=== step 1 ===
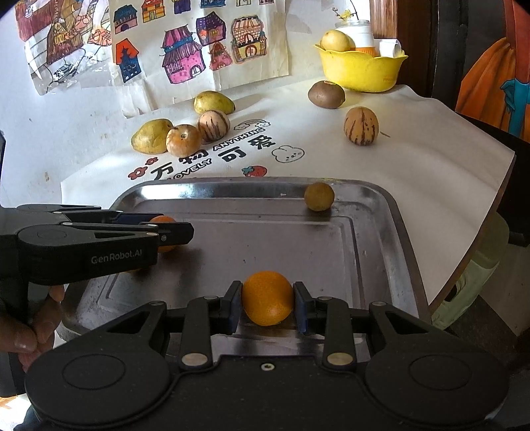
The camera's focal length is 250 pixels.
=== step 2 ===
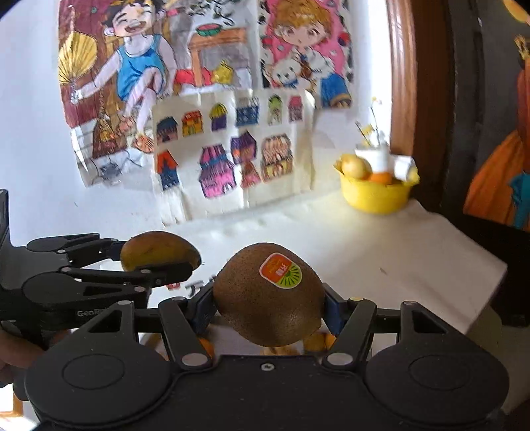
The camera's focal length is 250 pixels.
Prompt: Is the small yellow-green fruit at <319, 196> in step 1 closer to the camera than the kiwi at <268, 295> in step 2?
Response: No

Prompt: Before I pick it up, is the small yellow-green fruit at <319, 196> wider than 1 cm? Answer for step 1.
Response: Yes

